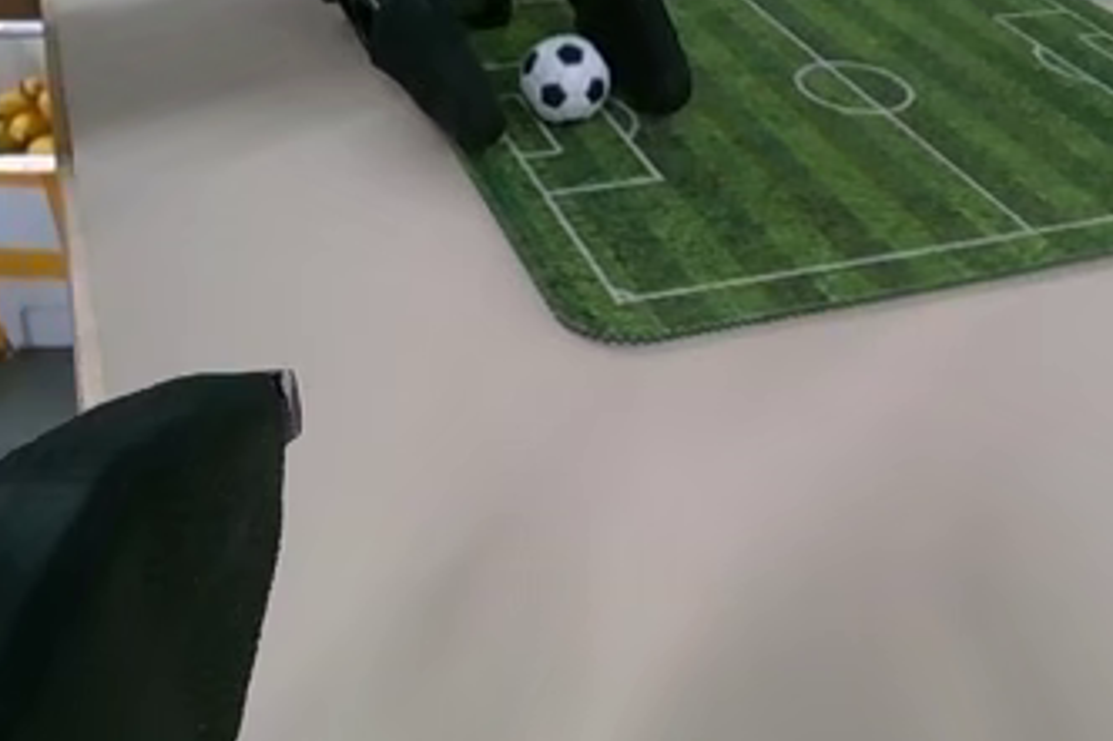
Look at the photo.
the soccer ball physical width ... 0.9 inches
